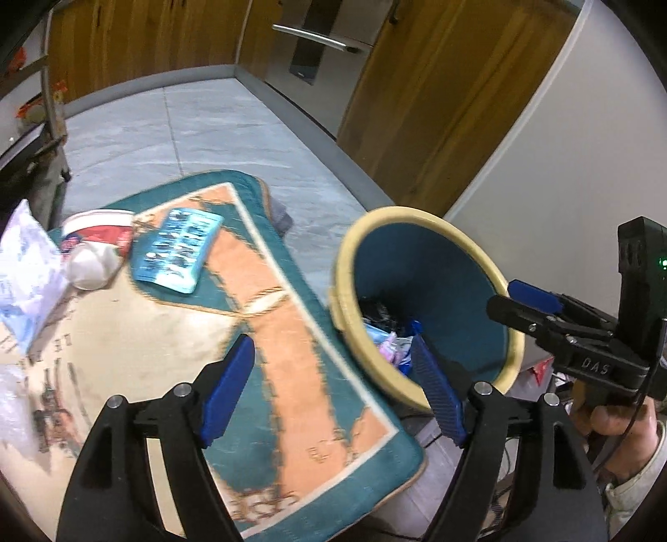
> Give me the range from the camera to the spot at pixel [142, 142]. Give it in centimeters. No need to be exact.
Its depth is about 63 centimeters.
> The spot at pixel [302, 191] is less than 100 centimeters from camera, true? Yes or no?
yes
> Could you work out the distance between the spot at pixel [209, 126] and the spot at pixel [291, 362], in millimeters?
941 millimeters
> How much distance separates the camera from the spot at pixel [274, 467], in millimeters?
Roughly 150 millimeters.
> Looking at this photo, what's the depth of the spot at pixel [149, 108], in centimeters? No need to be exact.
About 77 centimeters from the camera.
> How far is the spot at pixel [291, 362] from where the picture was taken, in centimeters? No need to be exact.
Its depth is about 20 centimeters.
